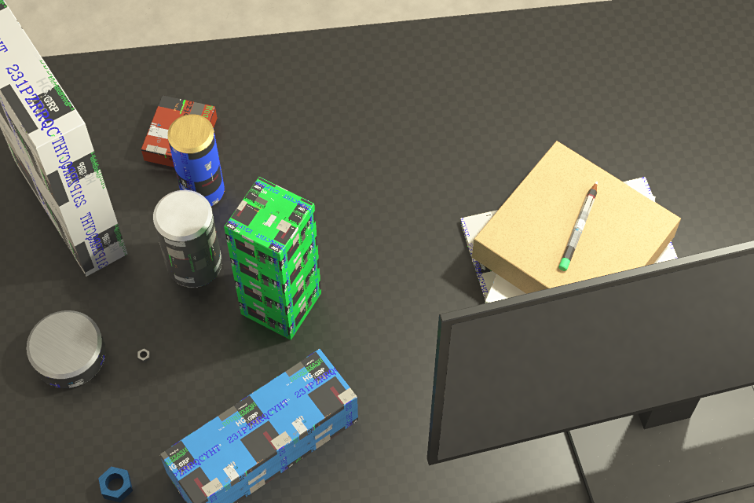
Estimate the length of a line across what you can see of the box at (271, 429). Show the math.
Actual size: about 21.2 cm
Edge pixels: (179, 491), (344, 381)
Size in the image = sqrt((344 - 179)^2 + (491 - 381)^2) = 198 px
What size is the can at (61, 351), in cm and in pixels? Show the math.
Actual size: about 8.3 cm
Edge pixels: (32, 366), (100, 332)
Size in the image = sqrt((100 - 32)^2 + (366 - 332)^2) = 76 px
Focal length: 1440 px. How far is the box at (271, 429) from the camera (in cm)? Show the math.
Distance from the camera = focal length * actual size / size in the image = 1440 * 21.2 / 198 = 154.2 cm
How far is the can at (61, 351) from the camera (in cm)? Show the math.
Distance from the camera = focal length * actual size / size in the image = 1440 * 8.3 / 76 = 157.3 cm
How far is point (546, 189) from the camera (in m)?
1.674
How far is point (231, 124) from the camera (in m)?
1.809
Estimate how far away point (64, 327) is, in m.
1.638
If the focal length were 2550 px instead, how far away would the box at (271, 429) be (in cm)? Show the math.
Distance from the camera = focal length * actual size / size in the image = 2550 * 21.2 / 198 = 273.0 cm
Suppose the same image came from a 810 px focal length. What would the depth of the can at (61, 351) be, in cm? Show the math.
Distance from the camera = focal length * actual size / size in the image = 810 * 8.3 / 76 = 88.5 cm
